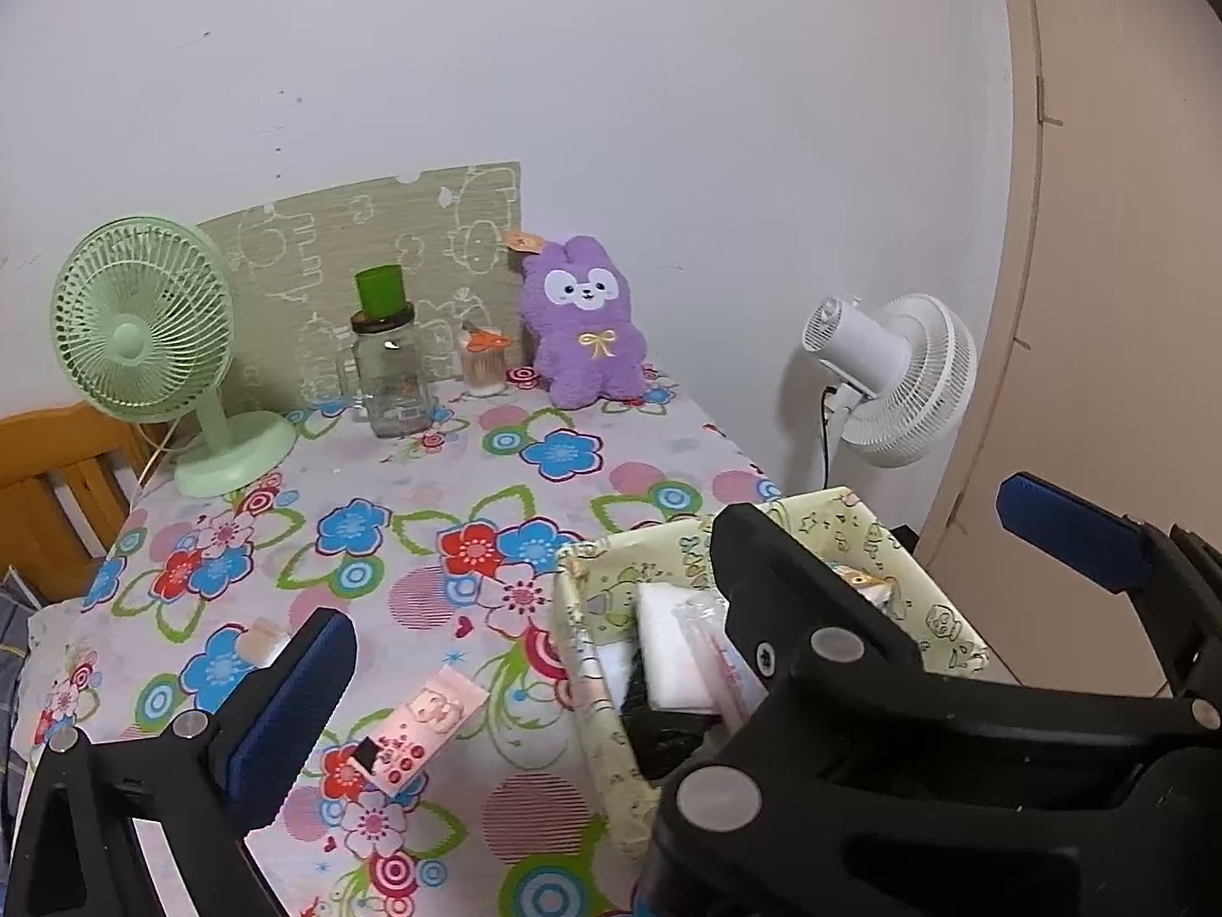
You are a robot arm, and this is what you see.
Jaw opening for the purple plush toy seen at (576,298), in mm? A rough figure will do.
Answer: 117 millimeters
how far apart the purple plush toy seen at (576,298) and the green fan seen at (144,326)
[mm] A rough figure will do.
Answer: 464 millimeters
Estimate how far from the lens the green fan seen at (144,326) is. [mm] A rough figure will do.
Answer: 343 millimeters
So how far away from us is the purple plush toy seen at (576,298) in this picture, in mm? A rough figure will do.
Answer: 592 millimeters
